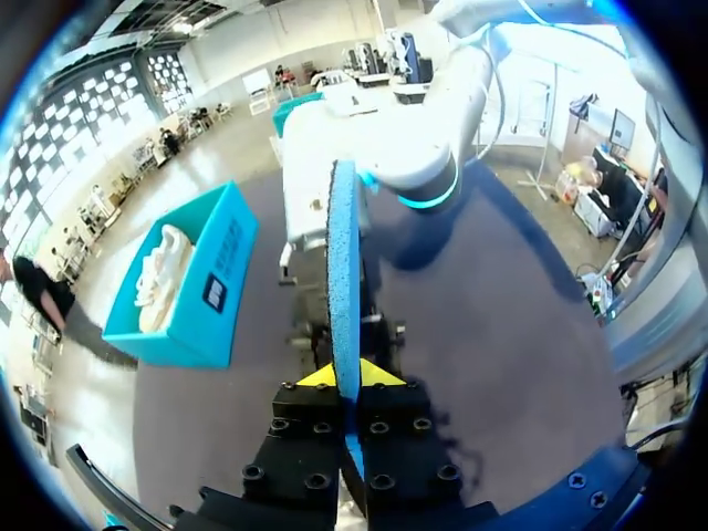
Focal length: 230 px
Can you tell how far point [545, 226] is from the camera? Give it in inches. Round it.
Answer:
51 in.
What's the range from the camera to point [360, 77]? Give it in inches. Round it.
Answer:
147 in.
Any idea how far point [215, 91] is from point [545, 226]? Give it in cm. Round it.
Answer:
897 cm.
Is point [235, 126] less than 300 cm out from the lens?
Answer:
No.
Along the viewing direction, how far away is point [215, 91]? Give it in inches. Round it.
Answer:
196 in.
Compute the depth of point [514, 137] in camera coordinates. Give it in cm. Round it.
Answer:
200 cm.
